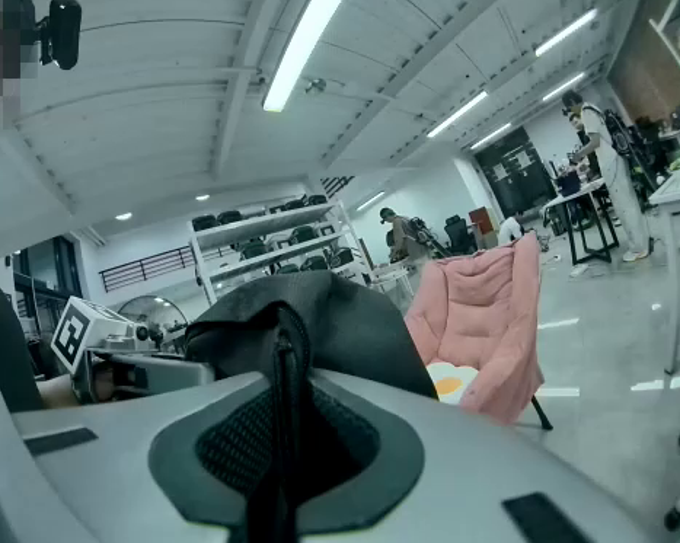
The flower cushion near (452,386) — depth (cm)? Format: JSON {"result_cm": 82.8}
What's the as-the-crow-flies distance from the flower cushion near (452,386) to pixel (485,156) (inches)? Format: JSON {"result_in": 292.6}
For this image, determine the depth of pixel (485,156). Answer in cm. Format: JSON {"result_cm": 578.8}
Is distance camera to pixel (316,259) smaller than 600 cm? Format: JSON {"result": true}
